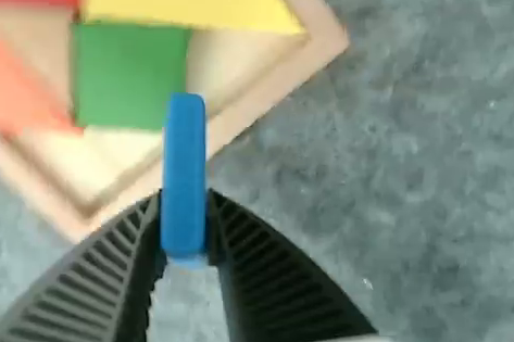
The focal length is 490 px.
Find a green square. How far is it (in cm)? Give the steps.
Pixel: (129, 74)
Endpoints: (74, 73), (185, 78)
Span in the image = √((185 − 74)² + (78 − 73)²) = 111 px
True span ≈ 3.7 cm
Depth = focal length × true span / span in the image = 490 × 3.7 / 111 = 16.3 cm
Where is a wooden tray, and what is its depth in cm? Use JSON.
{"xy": [313, 57], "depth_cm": 15.9}
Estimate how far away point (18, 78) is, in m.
0.17
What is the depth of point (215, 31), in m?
0.17
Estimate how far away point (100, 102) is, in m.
0.17
